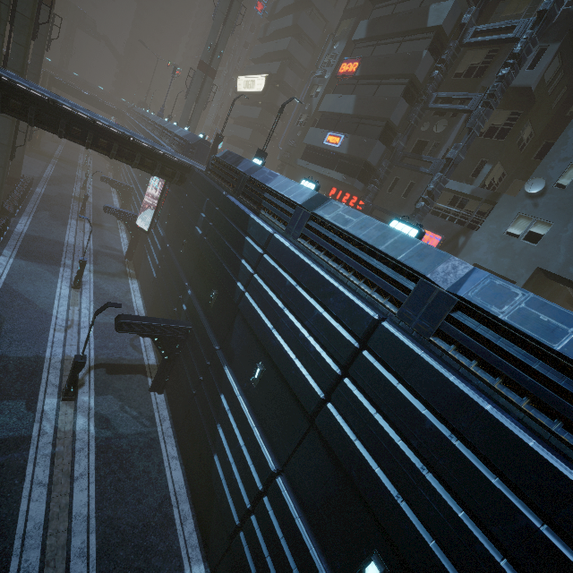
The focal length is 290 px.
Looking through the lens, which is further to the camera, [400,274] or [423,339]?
[400,274]

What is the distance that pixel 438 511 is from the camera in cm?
557

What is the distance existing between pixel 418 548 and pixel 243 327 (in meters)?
8.69

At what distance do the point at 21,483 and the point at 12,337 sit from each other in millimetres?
8612

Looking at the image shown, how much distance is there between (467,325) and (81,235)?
115 ft

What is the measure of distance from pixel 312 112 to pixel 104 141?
20.6 metres

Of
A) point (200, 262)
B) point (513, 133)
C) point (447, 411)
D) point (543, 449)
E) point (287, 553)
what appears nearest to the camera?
point (543, 449)

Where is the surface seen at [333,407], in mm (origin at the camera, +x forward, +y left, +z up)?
(7918, -1299, -3353)

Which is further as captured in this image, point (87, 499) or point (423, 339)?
point (87, 499)

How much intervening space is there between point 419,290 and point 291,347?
445 centimetres

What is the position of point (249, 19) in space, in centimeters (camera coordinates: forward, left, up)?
(5638, 731, 5259)

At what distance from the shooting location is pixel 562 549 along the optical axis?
4309 millimetres

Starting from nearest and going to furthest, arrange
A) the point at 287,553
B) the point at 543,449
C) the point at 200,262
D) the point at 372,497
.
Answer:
1. the point at 543,449
2. the point at 372,497
3. the point at 287,553
4. the point at 200,262

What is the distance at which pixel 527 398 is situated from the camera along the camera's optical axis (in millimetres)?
5289

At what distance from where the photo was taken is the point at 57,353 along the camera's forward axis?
1616 centimetres

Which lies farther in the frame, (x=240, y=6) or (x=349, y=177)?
(x=240, y=6)

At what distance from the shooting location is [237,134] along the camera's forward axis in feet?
144

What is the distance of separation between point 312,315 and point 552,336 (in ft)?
18.3

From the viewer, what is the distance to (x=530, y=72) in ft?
55.4

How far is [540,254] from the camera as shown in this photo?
15.0m

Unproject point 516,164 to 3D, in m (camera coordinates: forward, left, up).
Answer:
(20.16, -16.16, 8.60)

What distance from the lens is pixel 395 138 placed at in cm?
2059

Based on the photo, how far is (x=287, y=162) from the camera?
103ft
